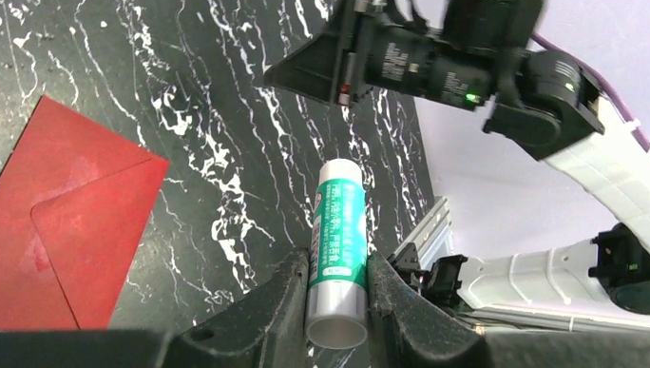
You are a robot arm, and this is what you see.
1. Find the depth of the spot at (x=93, y=19). [cm] Roughly is fine.
35
2. Let me know the depth of the spot at (x=141, y=165). [cm] Roughly is fine.
37
3. Nearer to camera: the spot at (x=488, y=169), or the spot at (x=403, y=66)?
spot at (x=403, y=66)
4. How far is the spot at (x=213, y=103) from where the picture was taken, in cm? Roughly is fine.
44
5. how much further is the spot at (x=395, y=10) than the spot at (x=308, y=290) from the cam
[cm] Roughly is fine.
24
